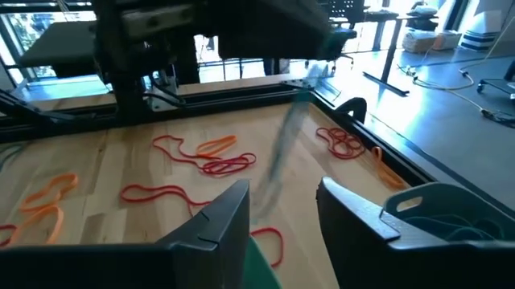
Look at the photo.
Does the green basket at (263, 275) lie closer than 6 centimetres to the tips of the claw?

No

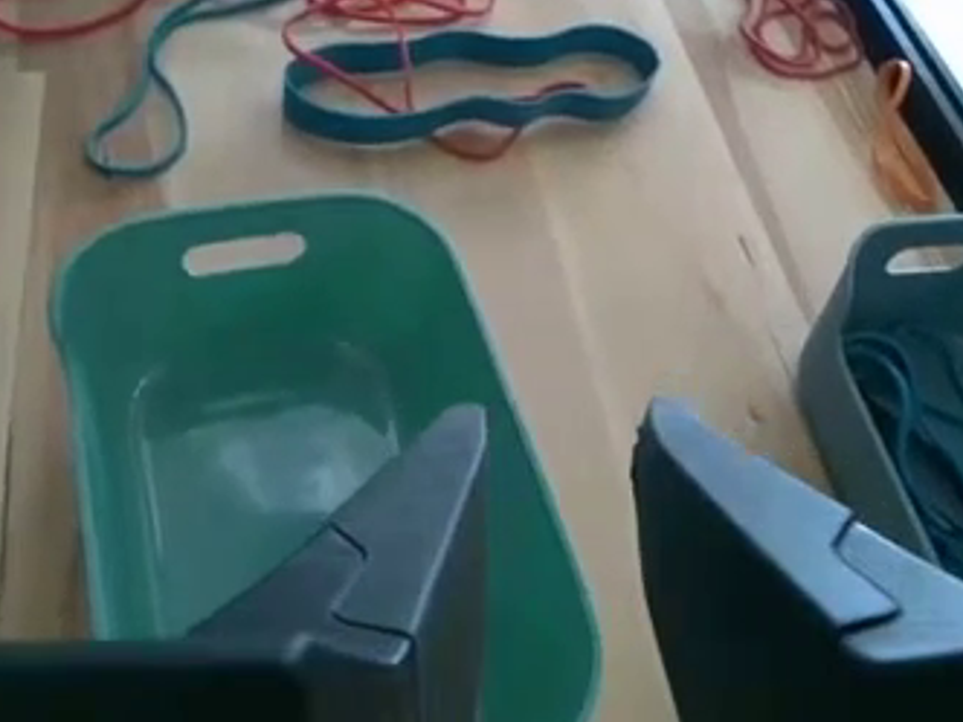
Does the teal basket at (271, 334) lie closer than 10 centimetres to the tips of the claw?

No

